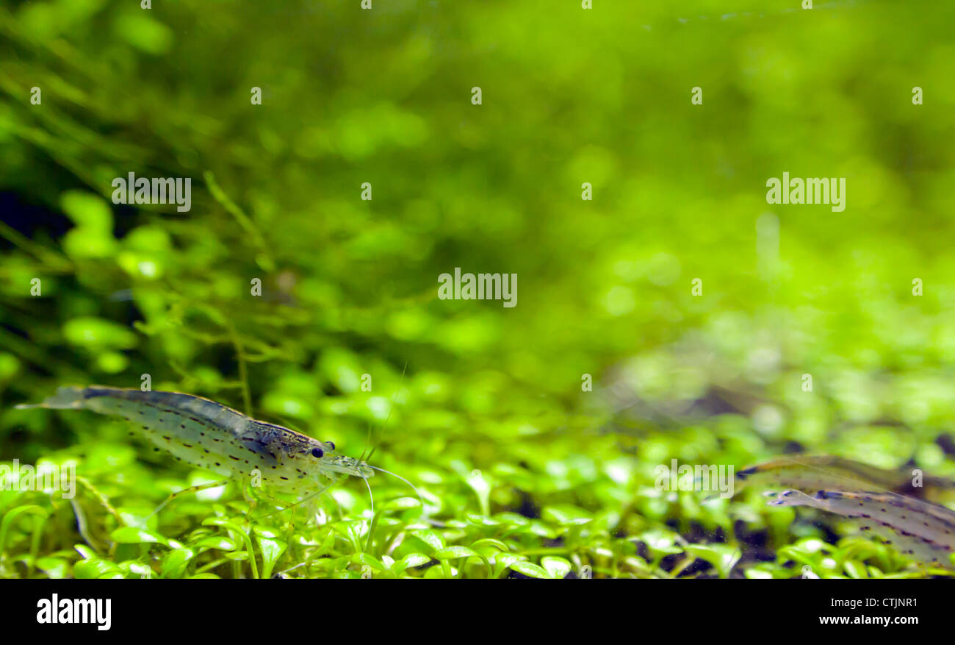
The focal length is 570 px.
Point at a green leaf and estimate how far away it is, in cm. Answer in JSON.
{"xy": [136, 536], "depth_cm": 6.0}
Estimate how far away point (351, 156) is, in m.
0.094
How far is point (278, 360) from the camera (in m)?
0.083
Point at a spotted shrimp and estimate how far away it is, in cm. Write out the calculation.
Pixel: (220, 437)
Endpoints: (16, 406), (411, 486)
Span in pixels = sqrt((411 - 16)**2 + (486 - 406)**2) = 403 px
Actual span ~ 4.6 cm
Distance from the camera = focal length * actual span / span in pixels = 570 * 4.6 / 403 = 6.5 cm
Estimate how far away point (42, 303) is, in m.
0.085
